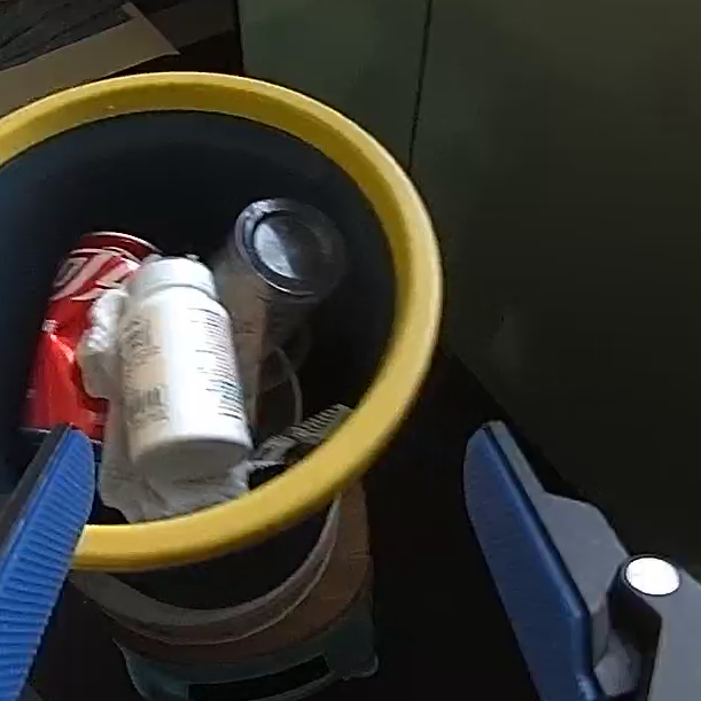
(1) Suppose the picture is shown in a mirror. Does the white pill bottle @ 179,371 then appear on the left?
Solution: no
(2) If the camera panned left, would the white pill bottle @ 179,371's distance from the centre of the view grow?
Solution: no
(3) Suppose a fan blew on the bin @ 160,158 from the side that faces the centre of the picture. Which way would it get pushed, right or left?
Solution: left
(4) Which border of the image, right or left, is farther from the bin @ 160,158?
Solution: right
